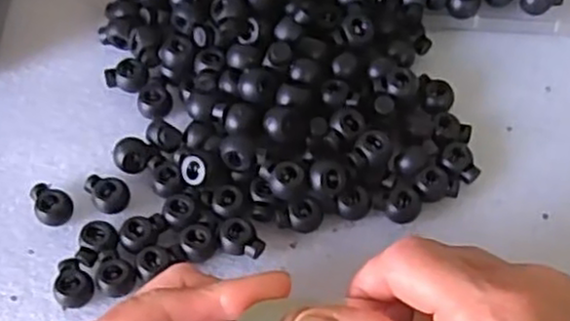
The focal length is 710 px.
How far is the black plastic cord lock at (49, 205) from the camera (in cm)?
34.4
